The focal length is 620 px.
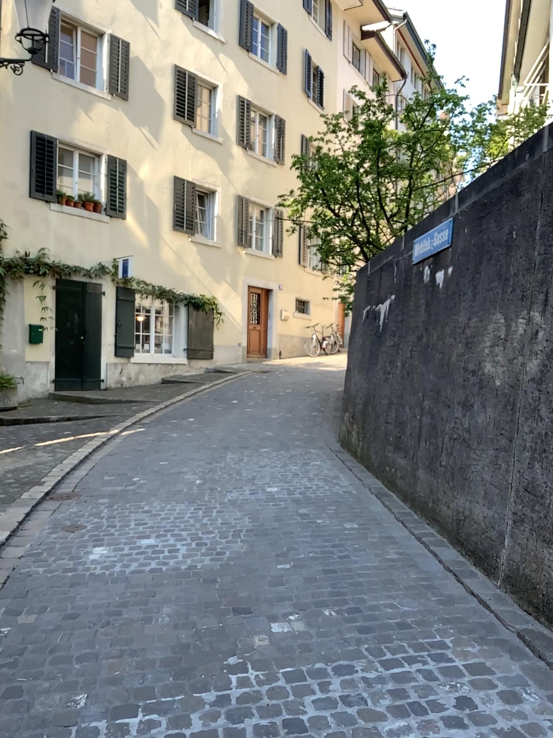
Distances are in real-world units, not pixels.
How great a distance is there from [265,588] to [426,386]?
82.4 inches

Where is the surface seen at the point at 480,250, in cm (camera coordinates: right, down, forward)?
(130, -74, 396)

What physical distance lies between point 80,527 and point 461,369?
2792 millimetres

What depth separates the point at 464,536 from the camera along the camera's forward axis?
12.2 ft

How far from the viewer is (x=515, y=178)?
3.53 metres

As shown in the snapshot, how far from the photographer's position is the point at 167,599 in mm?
3121

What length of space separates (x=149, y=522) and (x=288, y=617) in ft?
5.76

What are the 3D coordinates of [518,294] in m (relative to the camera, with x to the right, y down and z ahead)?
(1.34, -0.40, 3.43)

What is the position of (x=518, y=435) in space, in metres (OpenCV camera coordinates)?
(1.26, 0.36, 3.23)

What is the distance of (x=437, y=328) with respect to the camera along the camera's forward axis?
4547mm

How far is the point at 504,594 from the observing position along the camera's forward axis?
10.2 feet

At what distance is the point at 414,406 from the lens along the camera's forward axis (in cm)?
486

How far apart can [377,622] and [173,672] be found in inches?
38.4

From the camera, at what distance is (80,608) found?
303 centimetres

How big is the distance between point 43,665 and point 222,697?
78 cm

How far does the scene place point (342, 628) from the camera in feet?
9.24

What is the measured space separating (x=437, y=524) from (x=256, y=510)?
1352 millimetres

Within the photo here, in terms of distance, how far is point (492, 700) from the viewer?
2.27 m
